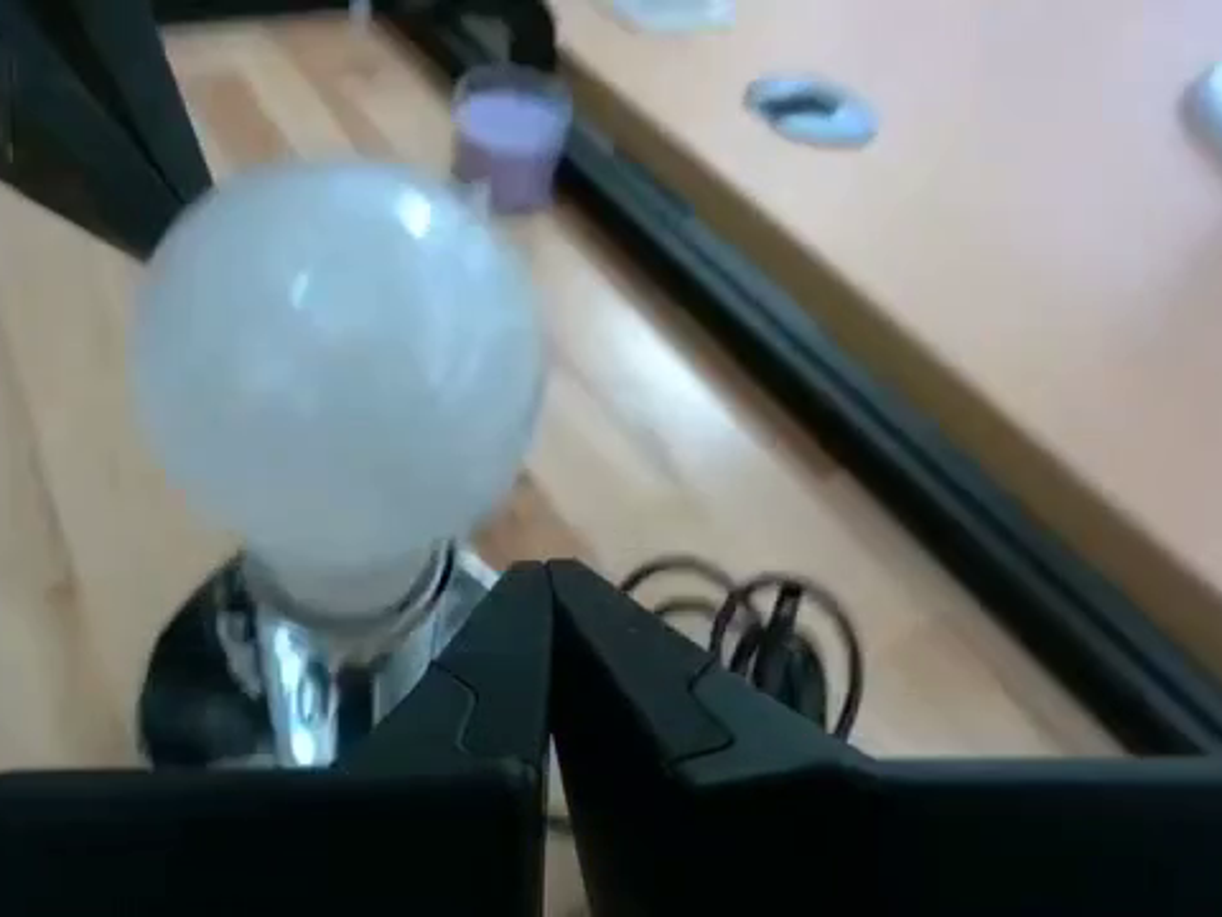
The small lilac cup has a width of 4.6 cm.
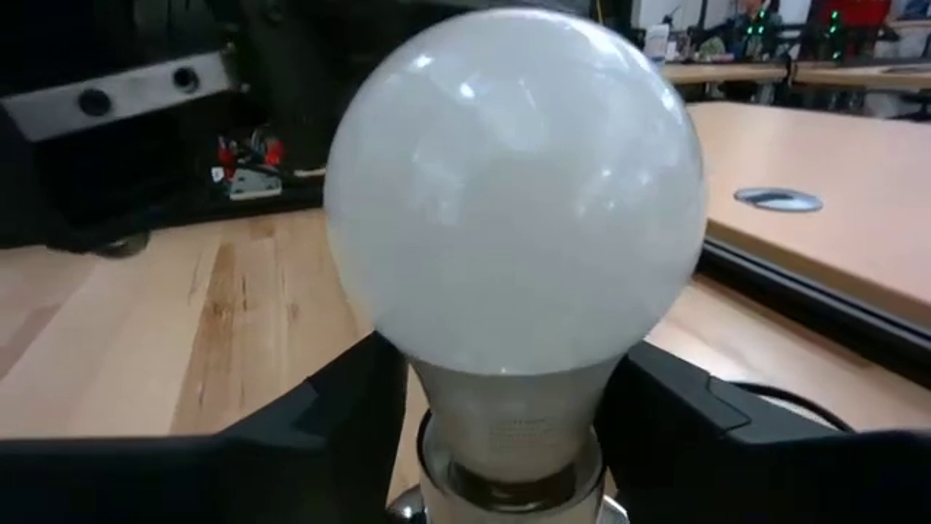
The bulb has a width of 5.3 cm.
